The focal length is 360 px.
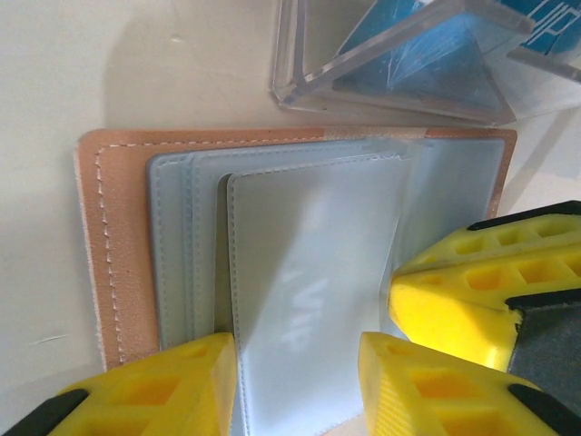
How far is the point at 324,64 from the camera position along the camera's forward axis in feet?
0.308

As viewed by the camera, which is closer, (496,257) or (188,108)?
(188,108)

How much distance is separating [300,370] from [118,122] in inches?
3.49

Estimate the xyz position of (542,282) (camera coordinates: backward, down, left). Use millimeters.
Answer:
(-89, 16, -63)

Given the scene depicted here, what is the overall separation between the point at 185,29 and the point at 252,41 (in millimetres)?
16

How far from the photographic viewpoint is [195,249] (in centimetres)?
8.2

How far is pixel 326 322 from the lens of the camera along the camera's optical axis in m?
0.112

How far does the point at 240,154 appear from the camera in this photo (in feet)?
0.267

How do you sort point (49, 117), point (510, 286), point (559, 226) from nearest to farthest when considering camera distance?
point (49, 117)
point (510, 286)
point (559, 226)

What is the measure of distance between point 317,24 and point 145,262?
7.1cm

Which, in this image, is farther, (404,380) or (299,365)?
(299,365)

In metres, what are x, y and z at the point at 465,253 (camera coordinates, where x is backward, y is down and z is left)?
(-0.121, 0.012, -0.060)

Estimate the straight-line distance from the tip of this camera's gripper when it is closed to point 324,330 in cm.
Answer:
2.2

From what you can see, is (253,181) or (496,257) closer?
(253,181)

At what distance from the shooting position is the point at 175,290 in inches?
3.29

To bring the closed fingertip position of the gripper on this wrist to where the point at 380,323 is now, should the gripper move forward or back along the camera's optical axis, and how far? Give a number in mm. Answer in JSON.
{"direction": "forward", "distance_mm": 37}

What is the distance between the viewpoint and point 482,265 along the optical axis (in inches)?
3.98

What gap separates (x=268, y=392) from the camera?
0.109 meters

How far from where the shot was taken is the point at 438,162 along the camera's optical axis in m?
0.124

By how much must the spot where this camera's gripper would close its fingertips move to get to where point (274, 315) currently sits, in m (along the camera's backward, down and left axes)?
(-0.006, -0.008, 0.006)

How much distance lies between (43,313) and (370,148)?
91mm

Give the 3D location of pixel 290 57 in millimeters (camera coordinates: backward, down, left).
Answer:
(-89, -40, 0)

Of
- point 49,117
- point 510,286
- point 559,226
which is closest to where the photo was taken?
point 49,117

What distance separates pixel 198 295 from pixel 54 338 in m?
0.032

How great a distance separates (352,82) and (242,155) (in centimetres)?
4.1

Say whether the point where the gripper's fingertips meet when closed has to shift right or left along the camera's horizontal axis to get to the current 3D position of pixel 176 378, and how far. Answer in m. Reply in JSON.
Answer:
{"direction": "left", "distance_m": 0.024}

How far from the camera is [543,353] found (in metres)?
0.084
